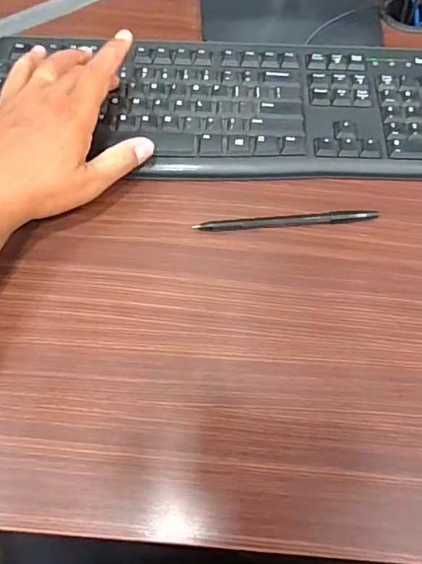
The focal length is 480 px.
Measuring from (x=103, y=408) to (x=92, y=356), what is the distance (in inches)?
1.46

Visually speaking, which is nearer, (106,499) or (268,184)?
(106,499)

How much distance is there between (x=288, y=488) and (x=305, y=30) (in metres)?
0.424

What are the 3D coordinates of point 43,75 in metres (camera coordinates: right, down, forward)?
(-0.130, -0.160, 0.364)

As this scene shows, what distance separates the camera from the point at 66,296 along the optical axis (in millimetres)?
361

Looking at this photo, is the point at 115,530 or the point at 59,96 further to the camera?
the point at 59,96

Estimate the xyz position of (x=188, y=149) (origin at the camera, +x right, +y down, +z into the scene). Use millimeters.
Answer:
(-19, -113, 400)

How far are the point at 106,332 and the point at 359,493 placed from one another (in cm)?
19.8

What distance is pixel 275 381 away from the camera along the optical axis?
0.338m

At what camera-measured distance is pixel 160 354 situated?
34.4cm

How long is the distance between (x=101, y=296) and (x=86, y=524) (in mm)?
149

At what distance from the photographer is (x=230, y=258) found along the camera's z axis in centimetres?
37.6

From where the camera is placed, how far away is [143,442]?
12.63 inches

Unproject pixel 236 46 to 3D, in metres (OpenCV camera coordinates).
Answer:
(0.024, -0.228, 0.450)

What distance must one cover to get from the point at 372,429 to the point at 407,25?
0.439 m

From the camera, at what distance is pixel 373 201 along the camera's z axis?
0.396m

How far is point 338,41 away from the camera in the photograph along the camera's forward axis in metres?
0.471

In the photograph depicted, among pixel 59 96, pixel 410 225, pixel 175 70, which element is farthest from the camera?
pixel 175 70

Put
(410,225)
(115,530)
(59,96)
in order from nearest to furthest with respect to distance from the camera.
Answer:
(115,530), (59,96), (410,225)

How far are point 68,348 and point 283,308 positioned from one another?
0.159 metres

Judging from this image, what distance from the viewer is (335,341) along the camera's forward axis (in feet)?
1.151

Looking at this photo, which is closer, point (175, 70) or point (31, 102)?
point (31, 102)

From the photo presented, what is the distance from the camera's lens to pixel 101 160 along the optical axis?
35.5 cm
